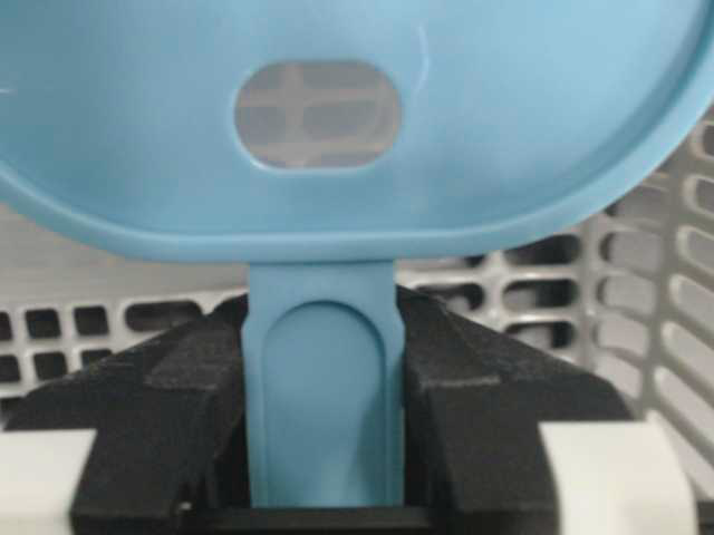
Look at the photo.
A string stretched from point (x=711, y=309) to point (x=186, y=273) would measure 6 in.
The distance from the camera to point (x=190, y=297) comes out to 9 in.
Point (x=570, y=313) appears at a camera distance of 9 in.
When point (x=548, y=320) and point (x=677, y=188) are compared by distance to the camera, the closer is point (x=677, y=188).
In the real scene, point (x=190, y=297) and point (x=548, y=320) are separated by 4 in, point to point.
The camera is separated from point (x=579, y=261) by 8 in.
